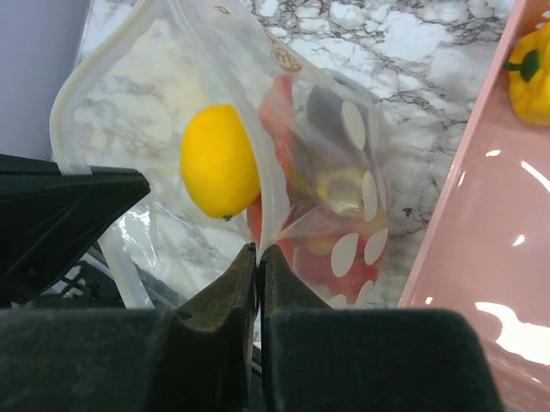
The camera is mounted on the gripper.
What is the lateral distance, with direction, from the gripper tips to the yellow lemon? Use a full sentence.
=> The arm's lateral step to align the jaws with the yellow lemon is 3.1 cm to the left.
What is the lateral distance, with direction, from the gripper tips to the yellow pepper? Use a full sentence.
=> The arm's lateral step to align the jaws with the yellow pepper is 18.6 cm to the right.
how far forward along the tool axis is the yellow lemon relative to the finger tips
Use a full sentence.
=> Projected onto the approach axis, the distance from the fingertips to the yellow lemon comes to 7.6 cm.
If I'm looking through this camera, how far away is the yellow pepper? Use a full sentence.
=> The range from the camera to the yellow pepper is 23.8 cm.
